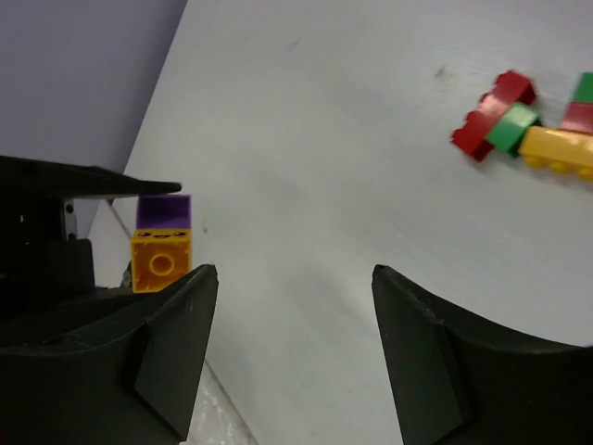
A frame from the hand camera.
### In a NumPy image array indexed as img[row, col] with row 0 at the top, is the row index of the purple brick at <159, 210> smaller than that of the green brick at <507, 133>?
[A] no
[B] yes
A

### If the arm adds an item to the left end of the row formed by the red lego at <513, 87> and the purple brick at <159, 210>, which one does it go next to, the purple brick at <159, 210> or the red lego at <513, 87>?
[A] the purple brick
[B] the red lego
A

### Would a coin placed midway between the red lego at <513, 87> and the purple brick at <159, 210> be on the left of the purple brick at <159, 210> in the photo?
[A] yes
[B] no
B

### Discarding the one that sits lower in the picture, which of the green brick at <507, 133> or the purple brick at <159, 210> is kept?
[A] the purple brick
[B] the green brick
B

